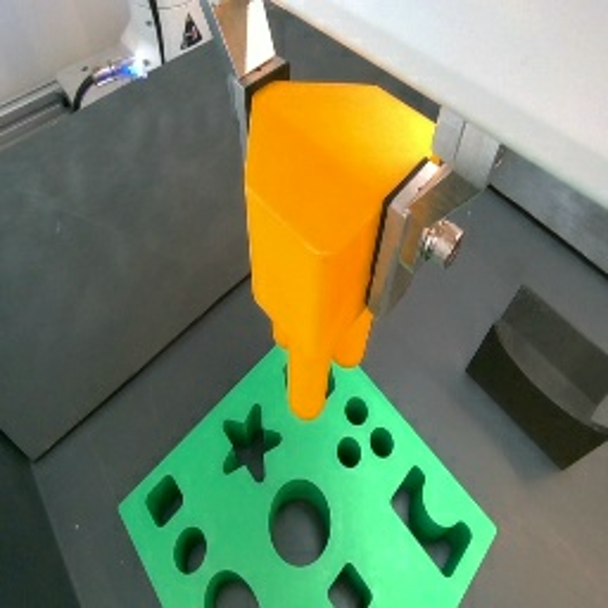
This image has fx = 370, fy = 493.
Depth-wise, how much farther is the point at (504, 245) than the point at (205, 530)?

21.1 centimetres.

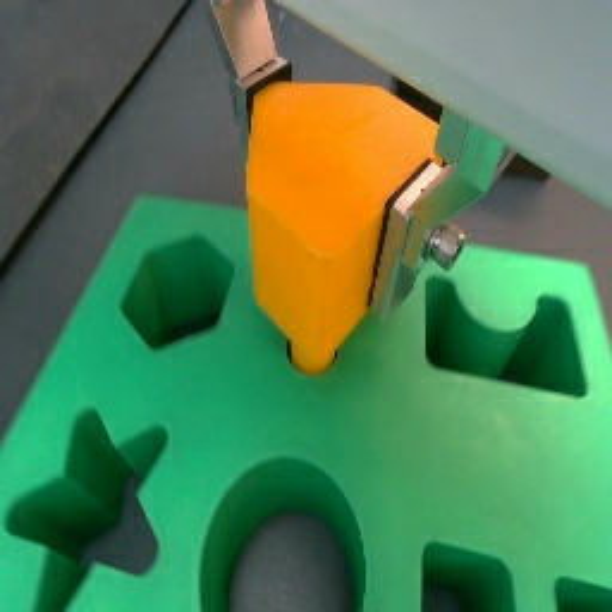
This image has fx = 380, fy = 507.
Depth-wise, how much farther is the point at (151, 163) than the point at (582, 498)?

17.7 centimetres.

